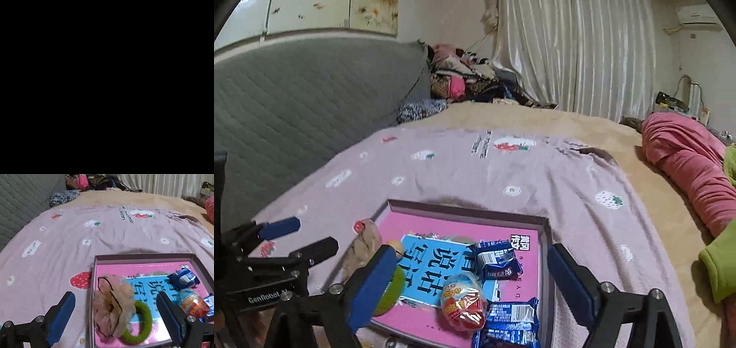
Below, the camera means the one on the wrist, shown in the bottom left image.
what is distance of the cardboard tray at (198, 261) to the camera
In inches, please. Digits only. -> 11.8
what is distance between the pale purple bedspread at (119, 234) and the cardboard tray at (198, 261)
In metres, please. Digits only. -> 0.288
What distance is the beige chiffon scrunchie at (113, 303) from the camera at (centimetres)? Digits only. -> 19.6
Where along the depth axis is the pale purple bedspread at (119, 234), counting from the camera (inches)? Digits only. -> 17.5
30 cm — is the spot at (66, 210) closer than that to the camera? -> No
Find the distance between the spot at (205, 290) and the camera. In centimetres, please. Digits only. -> 24.8
